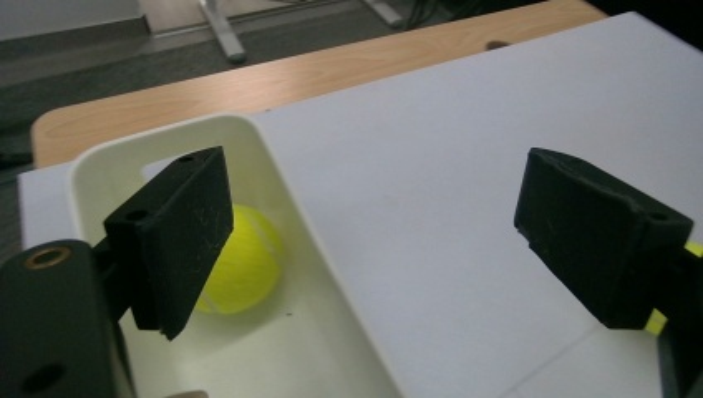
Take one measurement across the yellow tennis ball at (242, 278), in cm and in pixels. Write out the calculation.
Real size ≈ 6.3 cm
Edges: (229, 314), (265, 218)
Size in pixels = √((265 - 229)² + (314 - 218)²) = 103 px
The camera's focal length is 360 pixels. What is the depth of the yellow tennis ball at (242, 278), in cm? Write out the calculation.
Distance = focal length · real size / size in pixels = 360 · 6.3 / 103 = 22.0 cm
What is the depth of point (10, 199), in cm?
99.9
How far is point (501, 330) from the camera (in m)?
0.247
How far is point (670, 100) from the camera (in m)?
0.433
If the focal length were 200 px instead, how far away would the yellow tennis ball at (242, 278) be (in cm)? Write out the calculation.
Distance = focal length · real size / size in pixels = 200 · 6.3 / 103 = 12.2 cm
